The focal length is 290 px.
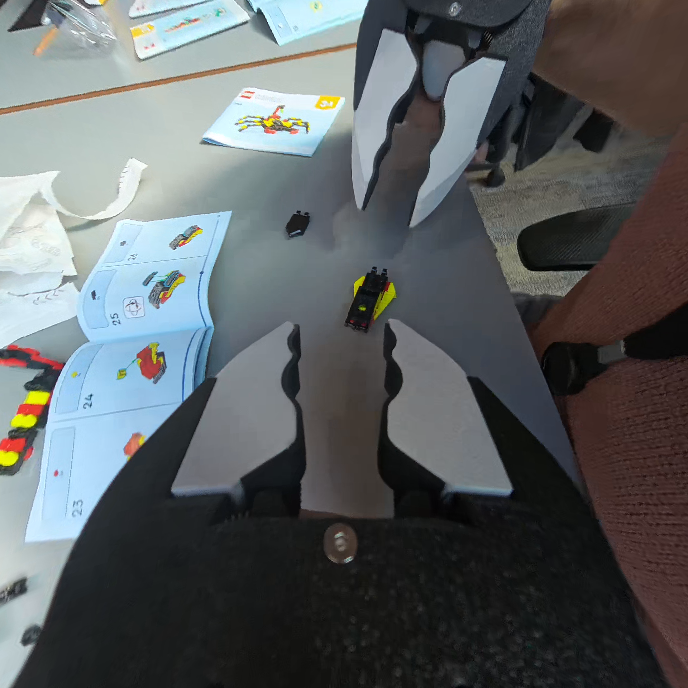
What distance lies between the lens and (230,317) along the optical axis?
22.7cm

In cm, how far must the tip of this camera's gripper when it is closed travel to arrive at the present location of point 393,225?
14.6

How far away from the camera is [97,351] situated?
21.2cm

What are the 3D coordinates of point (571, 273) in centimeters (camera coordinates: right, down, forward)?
(79.7, -24.5, 101.2)

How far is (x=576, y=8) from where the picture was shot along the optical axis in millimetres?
203

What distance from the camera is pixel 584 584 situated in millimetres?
48

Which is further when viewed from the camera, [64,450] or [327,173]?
[327,173]

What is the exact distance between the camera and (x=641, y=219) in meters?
0.158

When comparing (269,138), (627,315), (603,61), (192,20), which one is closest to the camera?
(627,315)

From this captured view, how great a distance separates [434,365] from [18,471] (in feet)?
0.909

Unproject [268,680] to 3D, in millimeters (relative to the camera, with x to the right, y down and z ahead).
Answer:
(-9, 42, 36)

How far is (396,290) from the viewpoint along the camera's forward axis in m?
0.221

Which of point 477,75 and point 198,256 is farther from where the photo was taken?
point 198,256

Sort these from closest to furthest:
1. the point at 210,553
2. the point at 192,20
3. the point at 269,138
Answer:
the point at 210,553 < the point at 269,138 < the point at 192,20

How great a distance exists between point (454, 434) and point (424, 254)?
18.8 centimetres

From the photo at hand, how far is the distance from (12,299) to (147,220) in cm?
12.8

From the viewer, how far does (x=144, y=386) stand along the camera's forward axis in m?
0.191

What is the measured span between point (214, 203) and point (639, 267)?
32.6 cm

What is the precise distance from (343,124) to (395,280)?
0.212m

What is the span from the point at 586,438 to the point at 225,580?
189 mm

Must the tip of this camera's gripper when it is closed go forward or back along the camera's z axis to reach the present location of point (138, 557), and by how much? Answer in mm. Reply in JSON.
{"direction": "back", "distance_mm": 93}

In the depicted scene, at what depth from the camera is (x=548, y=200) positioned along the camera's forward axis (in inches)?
45.58

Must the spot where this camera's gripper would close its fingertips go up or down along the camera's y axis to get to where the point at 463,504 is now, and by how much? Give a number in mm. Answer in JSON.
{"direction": "down", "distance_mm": 42}

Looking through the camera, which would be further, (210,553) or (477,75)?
(477,75)

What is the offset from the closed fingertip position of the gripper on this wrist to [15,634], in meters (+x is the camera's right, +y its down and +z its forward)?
(-0.176, 0.166, 0.012)

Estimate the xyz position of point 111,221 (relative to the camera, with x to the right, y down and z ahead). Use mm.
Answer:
(-232, -122, 289)

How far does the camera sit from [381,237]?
9.61 inches
